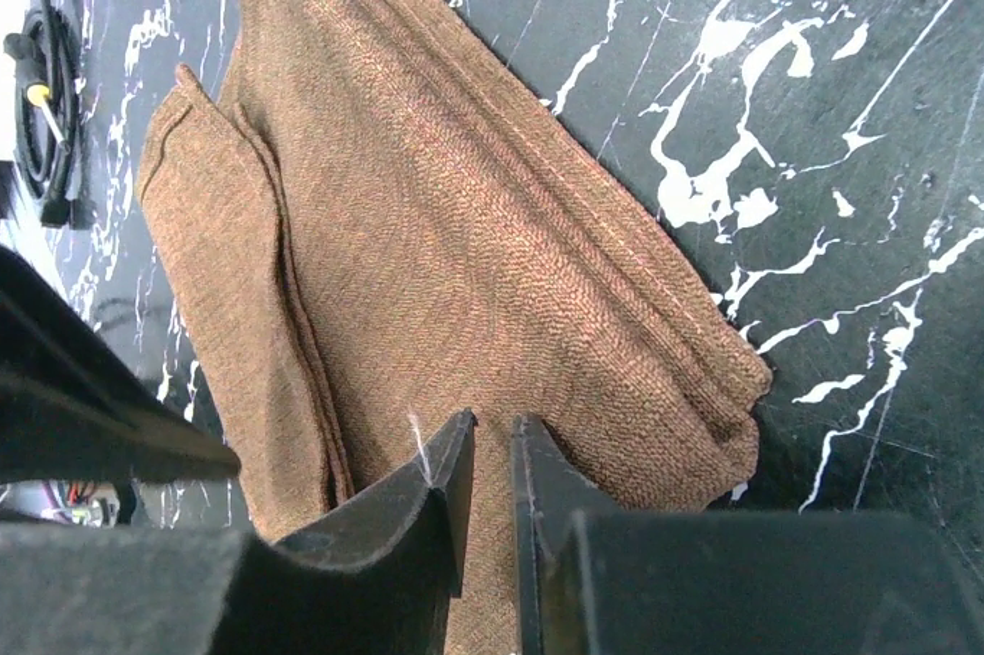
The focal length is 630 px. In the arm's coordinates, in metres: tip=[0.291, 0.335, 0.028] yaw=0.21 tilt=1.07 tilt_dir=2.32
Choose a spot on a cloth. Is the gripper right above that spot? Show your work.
Cloth: at (424, 272)
Where the gripper would land: (511, 422)
Offset right in the image ~ -0.028 m
Offset up in the image ~ 0.039 m
Image right, in the arm's axes = (cos(yaw), sin(yaw)) = (cos(0.21), sin(0.21)) = (0.978, 0.208)
Image up, in the arm's axes = (-sin(yaw), cos(yaw)) = (-0.208, 0.978)
Move = offset right * image right + offset up * image up = -0.028 * (0.978, 0.208) + 0.039 * (-0.208, 0.978) = (-0.035, 0.032) m
New position = tip + move = (0.291, 0.335) + (-0.035, 0.032) = (0.256, 0.367) m
Length of the move = sqrt((-0.035)**2 + 0.032**2) = 0.047 m
Lined up (within 0.02 m)? 0.047 >= 0.02, so no
